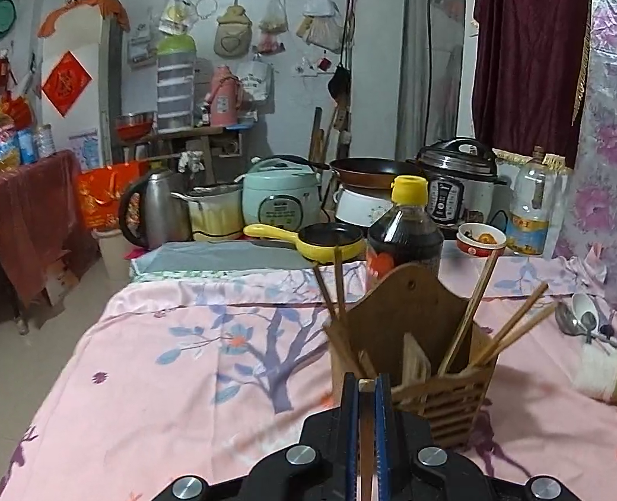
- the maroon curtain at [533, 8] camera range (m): 0.7
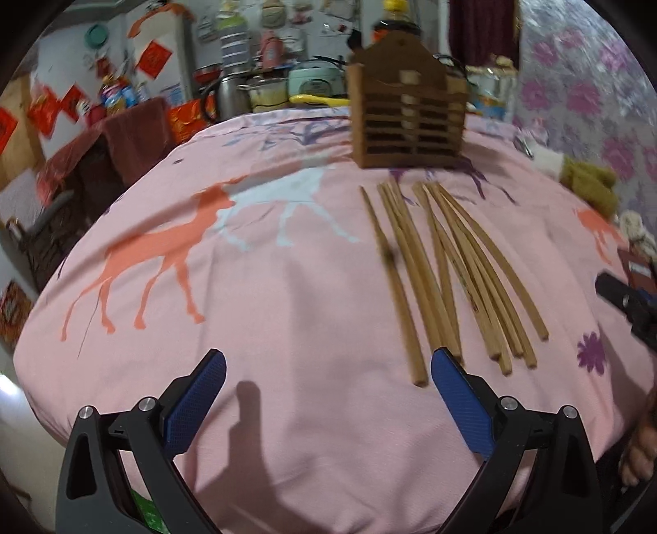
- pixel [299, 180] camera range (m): 0.3
